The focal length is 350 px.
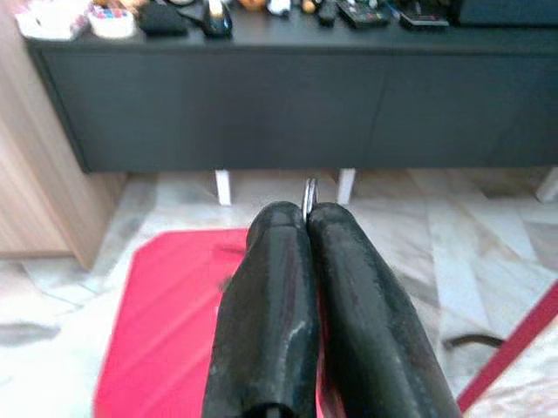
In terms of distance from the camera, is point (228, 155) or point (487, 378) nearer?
point (487, 378)

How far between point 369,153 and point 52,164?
78.9 centimetres

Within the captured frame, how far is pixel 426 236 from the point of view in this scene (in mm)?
1106

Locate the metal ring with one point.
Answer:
[309,191]

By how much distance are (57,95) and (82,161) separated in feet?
0.594

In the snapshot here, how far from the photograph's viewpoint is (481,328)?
0.886 meters

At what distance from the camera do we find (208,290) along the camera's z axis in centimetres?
43.0

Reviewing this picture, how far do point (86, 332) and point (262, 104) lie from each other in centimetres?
69.9

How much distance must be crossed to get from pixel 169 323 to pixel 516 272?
102.2 cm

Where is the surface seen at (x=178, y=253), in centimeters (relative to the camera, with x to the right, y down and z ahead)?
(-13.5, 6.1, 47.2)

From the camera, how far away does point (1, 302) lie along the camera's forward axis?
0.898 m

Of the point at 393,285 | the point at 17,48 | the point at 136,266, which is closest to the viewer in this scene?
the point at 393,285

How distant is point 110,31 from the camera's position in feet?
2.461

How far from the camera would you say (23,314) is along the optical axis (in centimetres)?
87.8

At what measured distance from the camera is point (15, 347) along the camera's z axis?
0.822m

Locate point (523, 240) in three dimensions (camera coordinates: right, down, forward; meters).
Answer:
(0.769, 0.101, 1.105)

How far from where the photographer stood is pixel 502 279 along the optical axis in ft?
3.263

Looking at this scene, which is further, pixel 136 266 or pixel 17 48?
pixel 17 48
